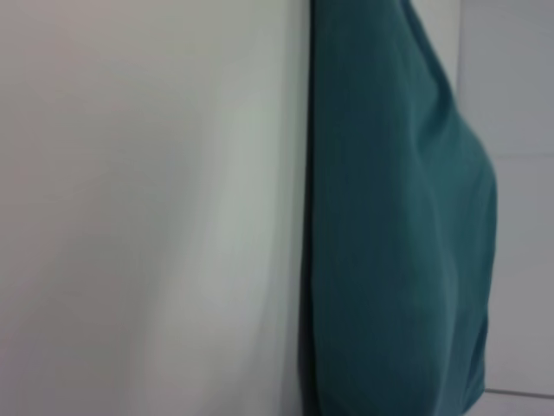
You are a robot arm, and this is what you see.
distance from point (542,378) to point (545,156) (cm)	35.4
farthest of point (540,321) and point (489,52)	point (489,52)
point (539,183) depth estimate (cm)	83.7
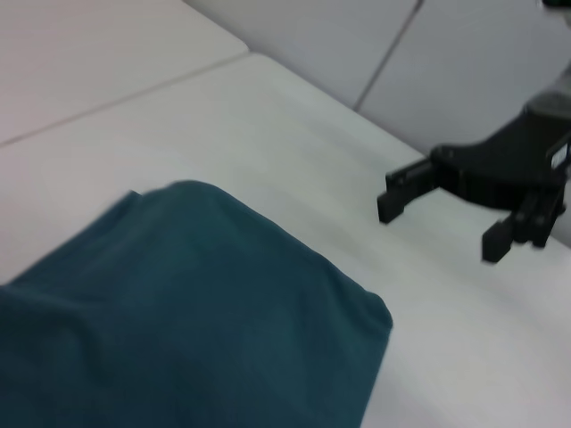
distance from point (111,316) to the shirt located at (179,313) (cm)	4.7
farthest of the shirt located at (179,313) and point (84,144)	point (84,144)
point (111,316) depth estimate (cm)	36.5
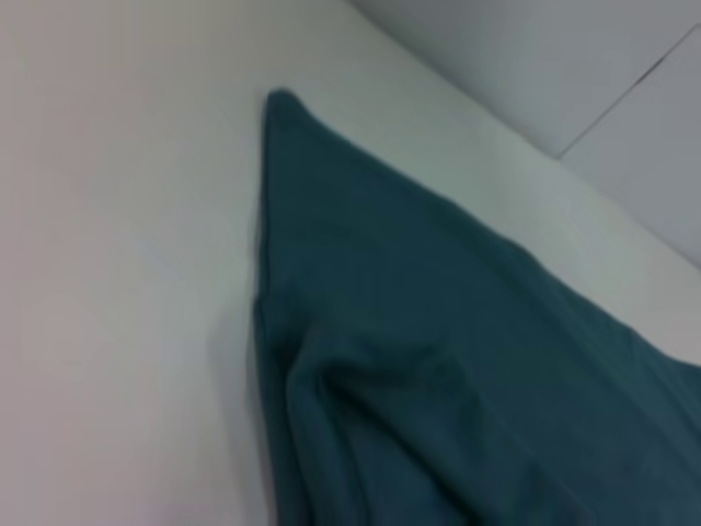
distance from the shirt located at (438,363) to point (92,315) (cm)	19.2
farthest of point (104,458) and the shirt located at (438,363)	shirt located at (438,363)
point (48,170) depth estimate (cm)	27.7
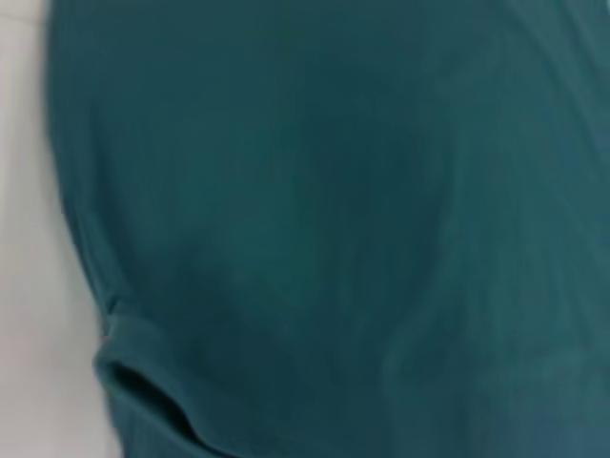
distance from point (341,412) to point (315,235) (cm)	9.7
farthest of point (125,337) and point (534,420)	point (534,420)
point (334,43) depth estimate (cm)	38.9
